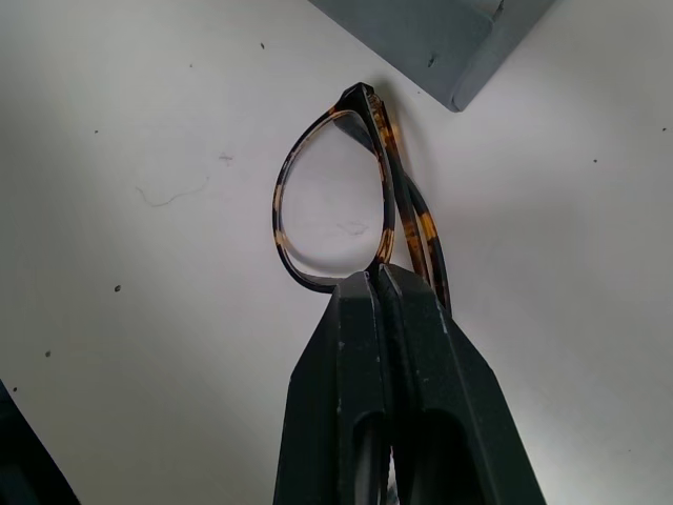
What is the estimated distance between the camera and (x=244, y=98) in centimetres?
15.5

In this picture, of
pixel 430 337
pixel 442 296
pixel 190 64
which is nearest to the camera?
pixel 430 337

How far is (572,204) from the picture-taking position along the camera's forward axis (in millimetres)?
122

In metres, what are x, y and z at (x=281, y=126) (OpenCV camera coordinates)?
(-0.018, -0.044, 0.149)

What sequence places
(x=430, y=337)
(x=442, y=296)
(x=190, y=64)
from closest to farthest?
(x=430, y=337)
(x=442, y=296)
(x=190, y=64)

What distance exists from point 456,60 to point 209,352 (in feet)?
0.41

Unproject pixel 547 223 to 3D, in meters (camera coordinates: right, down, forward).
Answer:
(0.064, -0.008, 0.123)

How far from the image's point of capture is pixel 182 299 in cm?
15.3

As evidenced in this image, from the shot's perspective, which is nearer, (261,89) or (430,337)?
(430,337)

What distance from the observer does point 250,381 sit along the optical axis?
0.14 meters

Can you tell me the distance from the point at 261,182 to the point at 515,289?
91mm

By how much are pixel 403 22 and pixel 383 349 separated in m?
0.10

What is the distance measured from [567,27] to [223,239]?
5.17 inches

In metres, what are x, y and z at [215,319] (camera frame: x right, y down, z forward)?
(-0.041, 0.024, 0.148)

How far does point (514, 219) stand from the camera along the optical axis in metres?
0.12

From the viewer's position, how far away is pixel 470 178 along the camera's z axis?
12.9 centimetres

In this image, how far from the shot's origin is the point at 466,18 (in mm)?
107

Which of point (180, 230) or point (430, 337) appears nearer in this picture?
point (430, 337)

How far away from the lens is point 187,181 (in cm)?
15.8

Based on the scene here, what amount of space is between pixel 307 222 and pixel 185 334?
6.1 cm

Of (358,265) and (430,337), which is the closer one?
(430,337)

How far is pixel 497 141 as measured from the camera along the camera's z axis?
128 millimetres

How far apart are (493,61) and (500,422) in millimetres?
113
